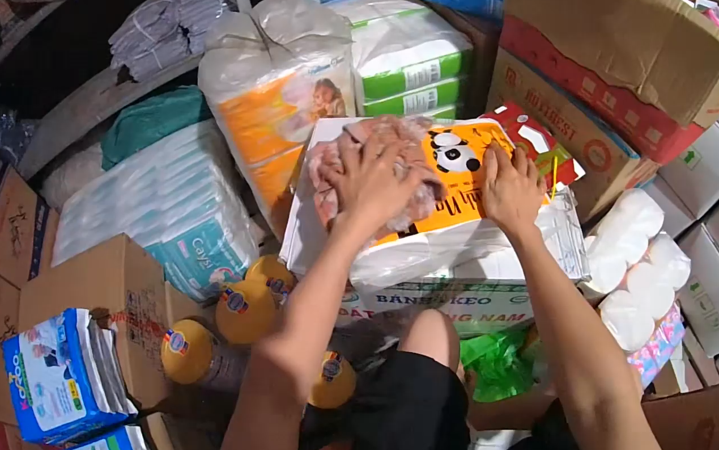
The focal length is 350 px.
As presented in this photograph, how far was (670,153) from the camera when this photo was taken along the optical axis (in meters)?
0.411

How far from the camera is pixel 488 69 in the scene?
76.7 centimetres

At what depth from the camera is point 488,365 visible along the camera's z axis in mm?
789

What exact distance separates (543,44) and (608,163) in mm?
257

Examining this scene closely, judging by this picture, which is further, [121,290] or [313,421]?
[313,421]

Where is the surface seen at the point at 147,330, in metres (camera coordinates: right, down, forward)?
(-0.495, 0.230, 0.665)

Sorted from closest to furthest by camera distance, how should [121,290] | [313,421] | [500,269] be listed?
1. [500,269]
2. [121,290]
3. [313,421]

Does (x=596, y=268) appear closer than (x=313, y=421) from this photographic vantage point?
Yes

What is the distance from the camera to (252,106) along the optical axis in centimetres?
62.0

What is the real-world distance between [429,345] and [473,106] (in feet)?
2.227

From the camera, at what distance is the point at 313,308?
33.9cm

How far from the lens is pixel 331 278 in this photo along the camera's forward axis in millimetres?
355

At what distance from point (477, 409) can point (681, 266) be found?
0.605 metres

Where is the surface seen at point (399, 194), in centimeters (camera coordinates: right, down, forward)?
(4.6, -3.5, 40.3)

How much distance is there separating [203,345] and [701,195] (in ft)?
4.308

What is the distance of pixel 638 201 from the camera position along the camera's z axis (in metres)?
0.582

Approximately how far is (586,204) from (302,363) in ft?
2.060

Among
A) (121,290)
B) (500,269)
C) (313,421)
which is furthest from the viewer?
(313,421)

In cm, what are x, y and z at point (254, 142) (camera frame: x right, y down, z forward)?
(-23.1, -17.5, 71.6)

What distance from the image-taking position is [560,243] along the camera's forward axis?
505mm

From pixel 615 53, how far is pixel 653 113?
0.118 meters

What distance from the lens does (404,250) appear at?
0.433 m
